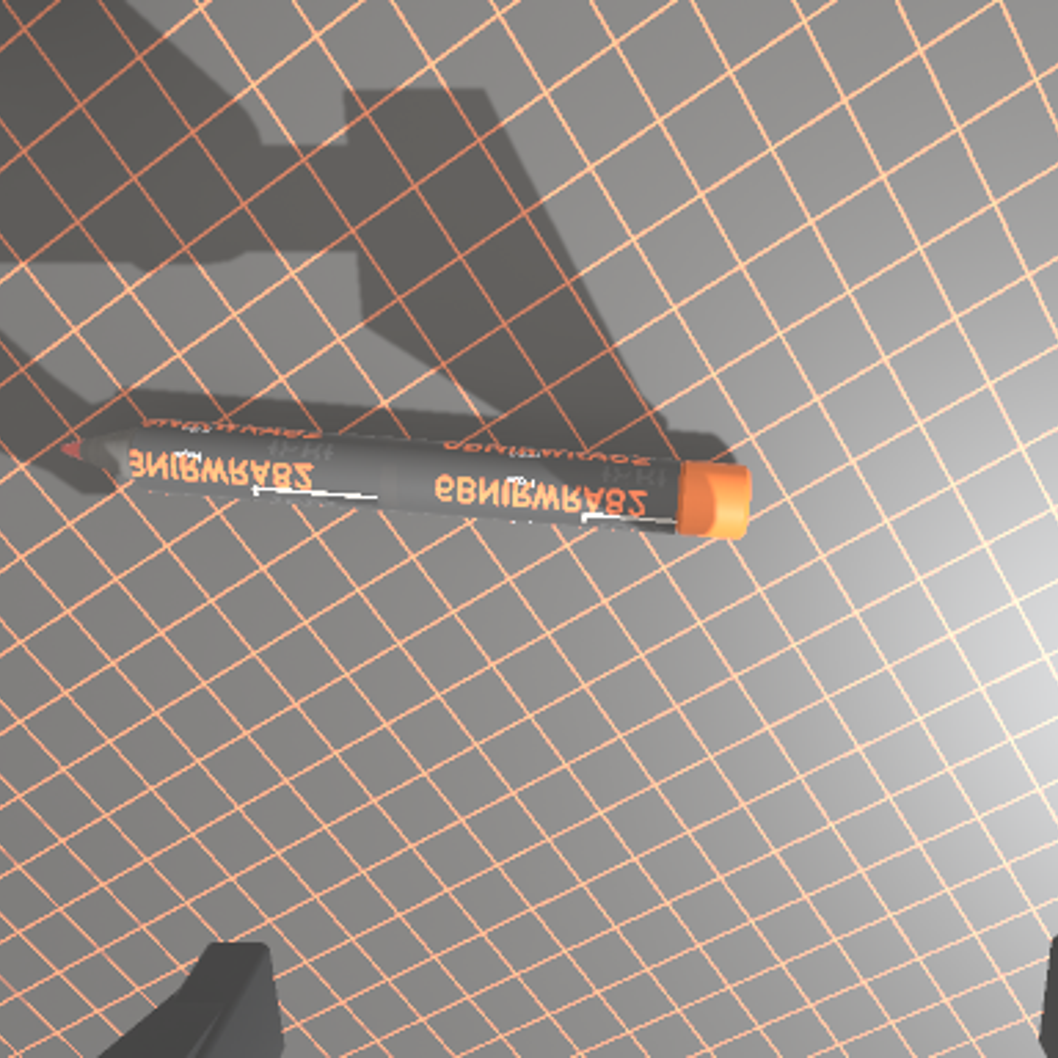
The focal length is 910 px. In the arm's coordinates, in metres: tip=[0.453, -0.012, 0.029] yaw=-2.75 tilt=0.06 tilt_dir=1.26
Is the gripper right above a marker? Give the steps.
Marker: pixel (428, 478)
Where the gripper would land: (669, 668)
Error right in the image: about -0.043 m
Error up in the image: about 0.046 m
Image right, in the arm's axes = (cos(yaw), sin(yaw)) = (cos(-2.75), sin(-2.75)) = (-0.924, -0.382)
Image up, in the arm's axes = (-sin(yaw), cos(yaw)) = (0.382, -0.924)
Move = error right * image right + error up * image up = -0.043 * (-0.924, -0.382) + 0.046 * (0.382, -0.924) = (0.057, -0.026) m
Target = tip + move = (0.453, -0.012) + (0.057, -0.026) = (0.510, -0.038) m
Length of the move = sqrt(0.057^2 + (-0.026)^2) = 0.063 m
Lined up (within 0.02 m)? 0.063 >= 0.02, so no
